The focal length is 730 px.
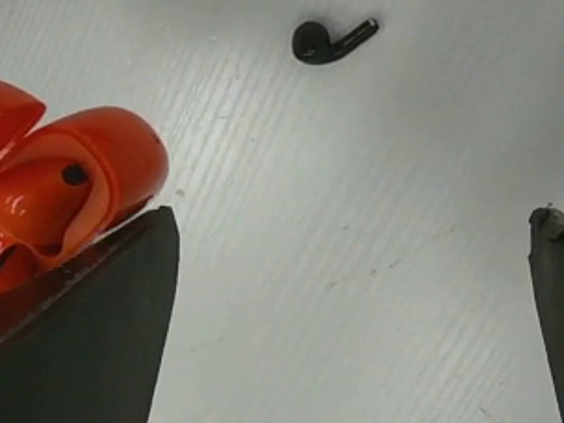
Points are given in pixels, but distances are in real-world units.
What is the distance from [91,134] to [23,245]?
0.072ft

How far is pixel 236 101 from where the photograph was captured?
0.28 metres

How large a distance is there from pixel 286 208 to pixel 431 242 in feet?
0.19

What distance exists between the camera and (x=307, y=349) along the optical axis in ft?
1.00

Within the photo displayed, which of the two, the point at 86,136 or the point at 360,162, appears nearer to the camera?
the point at 86,136

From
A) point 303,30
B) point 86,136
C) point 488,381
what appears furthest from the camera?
point 488,381

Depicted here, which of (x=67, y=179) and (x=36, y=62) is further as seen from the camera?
(x=36, y=62)

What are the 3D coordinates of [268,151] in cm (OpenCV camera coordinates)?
(-0.5, -2.4, 28.6)

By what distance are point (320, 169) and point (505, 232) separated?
2.95 inches

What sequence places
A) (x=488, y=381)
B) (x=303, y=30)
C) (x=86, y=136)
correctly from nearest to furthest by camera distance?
(x=86, y=136) < (x=303, y=30) < (x=488, y=381)

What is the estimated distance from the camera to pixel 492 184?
26.5cm

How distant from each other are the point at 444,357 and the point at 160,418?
12.8cm

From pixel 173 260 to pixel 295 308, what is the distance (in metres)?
0.15

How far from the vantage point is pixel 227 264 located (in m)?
0.30

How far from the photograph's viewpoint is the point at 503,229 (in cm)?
26.8

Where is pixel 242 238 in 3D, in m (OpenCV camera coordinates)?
(-0.016, 0.010, 0.299)

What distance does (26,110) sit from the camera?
115 mm

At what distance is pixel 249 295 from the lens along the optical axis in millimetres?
305

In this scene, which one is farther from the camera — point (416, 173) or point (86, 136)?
point (416, 173)

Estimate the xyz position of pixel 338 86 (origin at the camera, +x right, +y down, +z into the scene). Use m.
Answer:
(0.022, -0.048, 0.272)

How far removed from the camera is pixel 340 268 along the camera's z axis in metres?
0.29

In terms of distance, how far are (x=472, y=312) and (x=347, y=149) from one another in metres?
0.08

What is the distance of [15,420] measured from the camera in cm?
8.4
